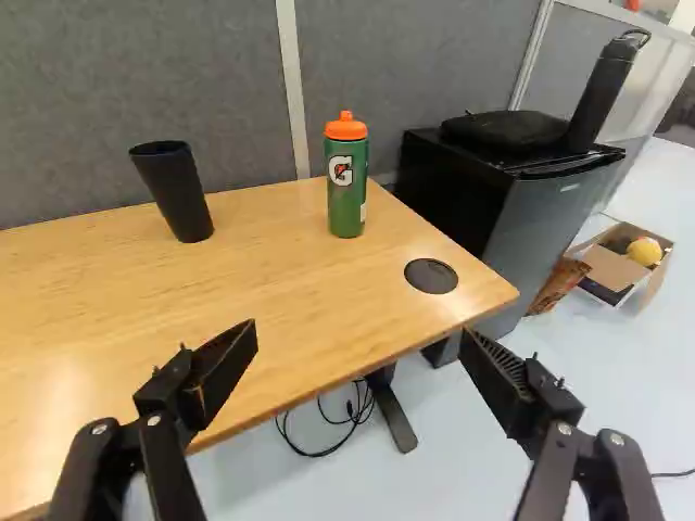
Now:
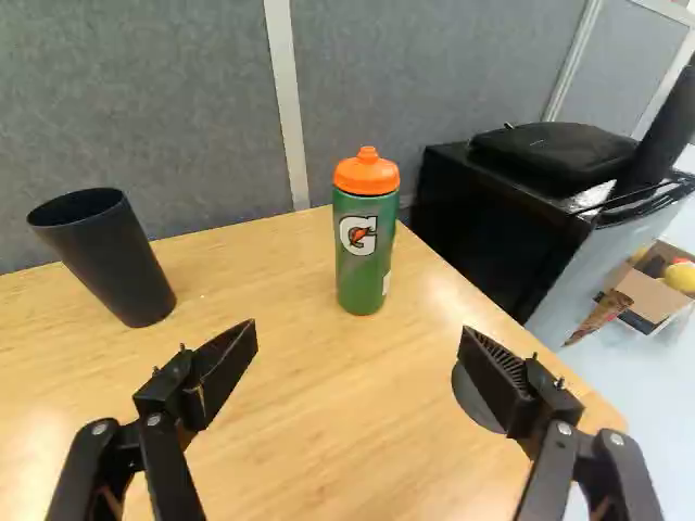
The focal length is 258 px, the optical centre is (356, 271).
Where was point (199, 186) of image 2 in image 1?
[225, 155]
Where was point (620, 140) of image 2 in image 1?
[557, 121]
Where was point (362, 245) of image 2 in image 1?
[343, 177]
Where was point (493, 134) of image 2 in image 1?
[457, 119]
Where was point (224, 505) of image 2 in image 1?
[257, 316]
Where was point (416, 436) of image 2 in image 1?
[376, 292]
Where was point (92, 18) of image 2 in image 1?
[159, 26]
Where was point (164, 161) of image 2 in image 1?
[201, 134]
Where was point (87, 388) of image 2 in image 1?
[161, 270]
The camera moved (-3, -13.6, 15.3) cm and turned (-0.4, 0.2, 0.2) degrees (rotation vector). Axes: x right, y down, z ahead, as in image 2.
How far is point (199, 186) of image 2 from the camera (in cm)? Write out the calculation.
Match in image 1: (225, 155)
Lens distortion: small
Corrected for the turn = (225, 155) rotated by (0.4, -0.2, -0.2) degrees = (223, 153)
Shift in y = 153 - 186 = -33 px
Pixels from centre = 153 - 271 = -118 px
Depth = (focal length * move down - pixels from centre * move ahead) / shift = (258 * (-13.6) - (-118) * 15.3) / (-33) = (-3508.8 - (-1805.4)) / (-33) = -1703.4 / (-33) = 51.6 cm
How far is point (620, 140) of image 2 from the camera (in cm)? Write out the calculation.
Match in image 1: (557, 121)
Lens distortion: too large to triangulate
Estimated depth ≈ 57.0 cm
